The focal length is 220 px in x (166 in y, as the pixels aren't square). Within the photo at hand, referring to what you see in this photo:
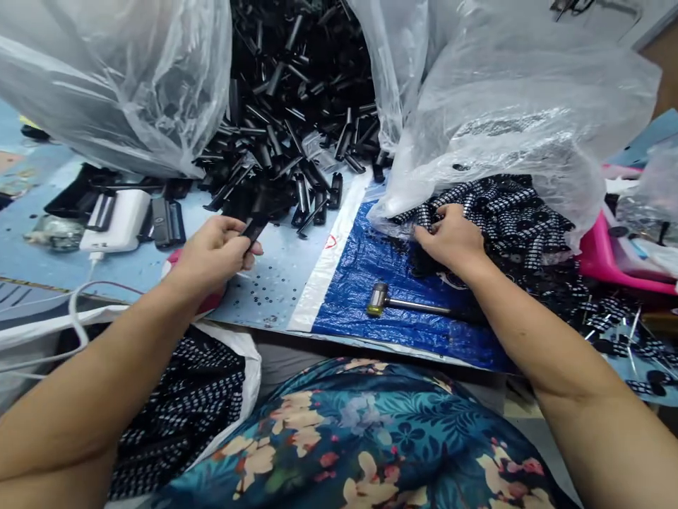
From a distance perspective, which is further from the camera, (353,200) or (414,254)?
(353,200)

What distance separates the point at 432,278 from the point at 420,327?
4.04 inches

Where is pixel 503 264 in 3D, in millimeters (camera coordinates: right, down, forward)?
(295, 24, 360)

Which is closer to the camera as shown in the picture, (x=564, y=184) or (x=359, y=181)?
(x=564, y=184)

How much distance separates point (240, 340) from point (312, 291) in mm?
153

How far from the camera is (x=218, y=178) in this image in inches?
15.40

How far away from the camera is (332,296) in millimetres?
351

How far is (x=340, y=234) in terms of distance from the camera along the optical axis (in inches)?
15.28

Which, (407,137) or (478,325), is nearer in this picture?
(478,325)

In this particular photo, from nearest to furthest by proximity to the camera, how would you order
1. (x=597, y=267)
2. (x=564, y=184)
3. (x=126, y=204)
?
(x=564, y=184) → (x=597, y=267) → (x=126, y=204)

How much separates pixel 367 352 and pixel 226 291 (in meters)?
0.277

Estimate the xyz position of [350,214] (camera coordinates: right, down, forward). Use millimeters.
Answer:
(23, -99, 409)

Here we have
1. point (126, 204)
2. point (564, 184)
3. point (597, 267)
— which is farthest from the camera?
point (126, 204)

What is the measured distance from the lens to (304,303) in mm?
349

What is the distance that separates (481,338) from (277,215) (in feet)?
1.438

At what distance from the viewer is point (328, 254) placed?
1.237 feet

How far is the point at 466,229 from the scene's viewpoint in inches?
10.20

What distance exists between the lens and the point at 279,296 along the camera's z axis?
36.6 centimetres

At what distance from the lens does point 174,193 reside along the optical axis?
47.2 cm

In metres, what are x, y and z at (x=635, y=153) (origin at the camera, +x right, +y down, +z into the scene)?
(0.780, -0.354, 0.483)

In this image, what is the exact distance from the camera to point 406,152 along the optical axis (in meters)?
0.369

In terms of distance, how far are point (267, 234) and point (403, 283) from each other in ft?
0.875

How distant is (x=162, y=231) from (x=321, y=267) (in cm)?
28.1
